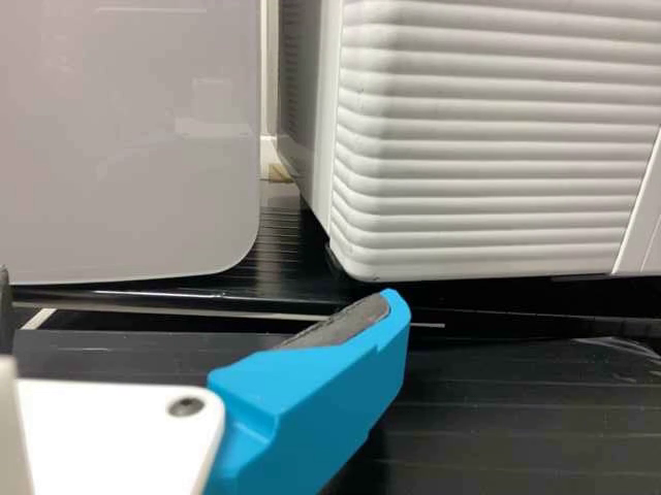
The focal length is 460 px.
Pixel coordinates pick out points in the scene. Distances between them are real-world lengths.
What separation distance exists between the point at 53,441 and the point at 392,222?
186mm

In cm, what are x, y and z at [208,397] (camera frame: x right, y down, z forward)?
(-2.0, 2.5, 7.8)

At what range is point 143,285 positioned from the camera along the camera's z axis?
28.4 cm

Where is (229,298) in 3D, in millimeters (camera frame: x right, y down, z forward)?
(-61, 31, 282)

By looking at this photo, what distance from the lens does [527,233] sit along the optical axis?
0.246 metres

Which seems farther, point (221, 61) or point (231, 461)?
point (221, 61)

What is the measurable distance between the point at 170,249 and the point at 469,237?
0.557 feet

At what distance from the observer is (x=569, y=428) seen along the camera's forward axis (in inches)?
8.36

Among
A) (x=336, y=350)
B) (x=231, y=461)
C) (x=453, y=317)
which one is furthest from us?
(x=453, y=317)

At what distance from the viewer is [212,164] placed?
257mm

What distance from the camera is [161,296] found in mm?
278

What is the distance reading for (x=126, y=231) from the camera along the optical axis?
266 mm

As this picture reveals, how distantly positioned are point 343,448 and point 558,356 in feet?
0.678

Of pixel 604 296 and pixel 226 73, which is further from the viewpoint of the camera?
pixel 604 296

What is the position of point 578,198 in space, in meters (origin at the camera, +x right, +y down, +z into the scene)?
(0.128, -0.025, 0.241)

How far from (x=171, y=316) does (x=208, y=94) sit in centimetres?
13.4

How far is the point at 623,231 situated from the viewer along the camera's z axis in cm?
25.4

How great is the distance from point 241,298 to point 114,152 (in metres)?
0.107

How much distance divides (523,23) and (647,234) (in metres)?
0.138

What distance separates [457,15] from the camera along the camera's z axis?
19.5 centimetres

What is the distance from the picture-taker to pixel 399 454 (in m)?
0.192

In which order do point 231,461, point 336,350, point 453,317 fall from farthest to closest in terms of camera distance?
1. point 453,317
2. point 336,350
3. point 231,461
